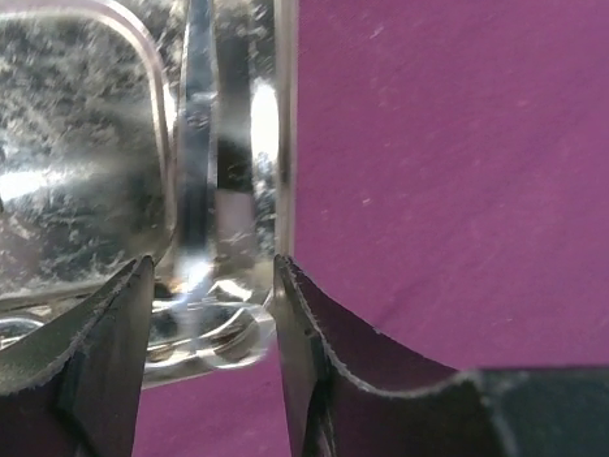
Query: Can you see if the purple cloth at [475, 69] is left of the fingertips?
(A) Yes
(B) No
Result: B
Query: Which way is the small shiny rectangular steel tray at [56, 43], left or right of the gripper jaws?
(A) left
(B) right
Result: A
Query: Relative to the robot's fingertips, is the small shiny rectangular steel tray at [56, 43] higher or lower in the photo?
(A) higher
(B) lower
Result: A
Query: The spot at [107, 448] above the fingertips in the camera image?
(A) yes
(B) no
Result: B
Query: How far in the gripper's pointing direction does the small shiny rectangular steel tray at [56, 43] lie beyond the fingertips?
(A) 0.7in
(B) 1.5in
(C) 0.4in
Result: B
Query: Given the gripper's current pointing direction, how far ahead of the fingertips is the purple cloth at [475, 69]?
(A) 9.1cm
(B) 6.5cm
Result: B
